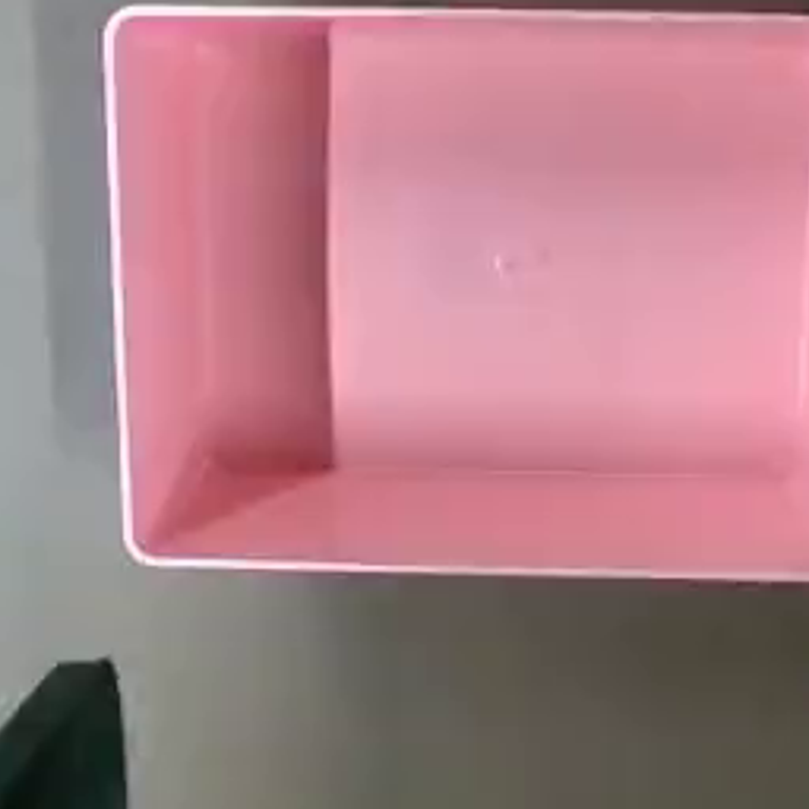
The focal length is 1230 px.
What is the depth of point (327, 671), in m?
0.646
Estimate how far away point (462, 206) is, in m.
0.601
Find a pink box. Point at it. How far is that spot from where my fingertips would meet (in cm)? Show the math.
Where the fingertips would meet: pixel (486, 671), depth ≈ 15.6 cm
Pink box: pixel (497, 292), depth ≈ 60.7 cm
Forward = object depth - fingertip depth = 60.7 - 15.6 = 45.1 cm
Right of the fingertips ≈ -1.9 cm
Down from the fingertips ≈ -3.0 cm
Distance = sqrt(forward^2 + right^2 + down^2) = sqrt(45.1^2 + (-1.9)^2 + (-3.0)^2) = 45.2 cm
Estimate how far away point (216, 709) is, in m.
0.651
